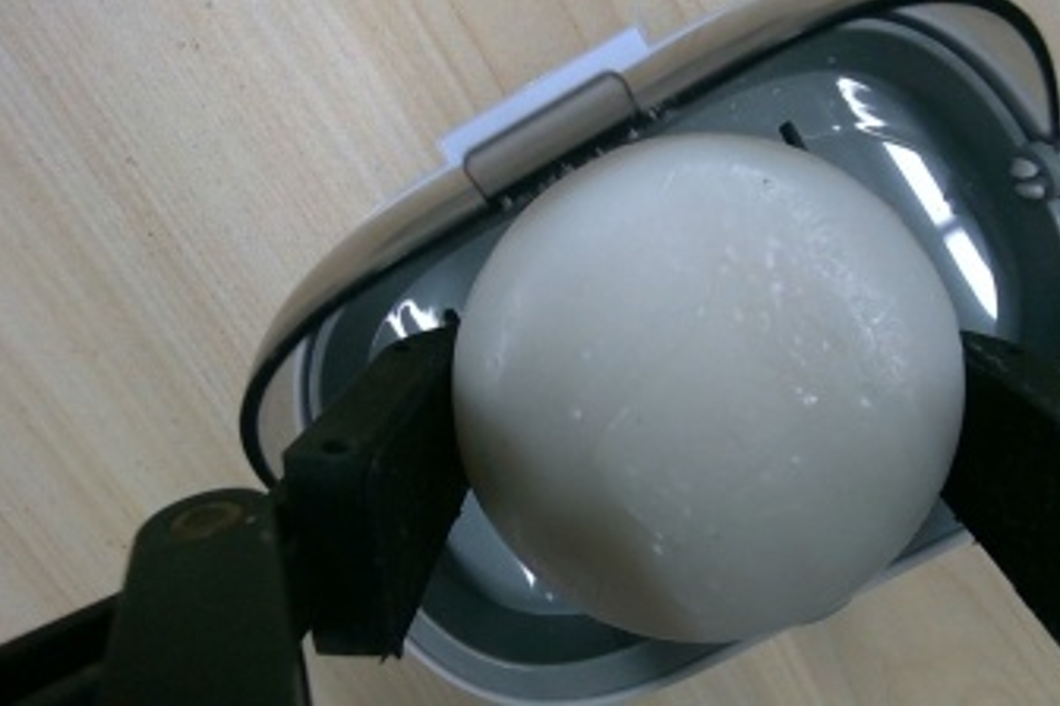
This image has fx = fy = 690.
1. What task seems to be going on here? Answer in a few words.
Moving an object into or out of a container
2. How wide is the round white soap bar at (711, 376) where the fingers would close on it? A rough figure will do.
6 cm
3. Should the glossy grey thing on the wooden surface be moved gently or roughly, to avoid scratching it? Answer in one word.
Gently
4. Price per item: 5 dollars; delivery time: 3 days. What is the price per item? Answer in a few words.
5 dollars
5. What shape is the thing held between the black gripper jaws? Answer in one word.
Round
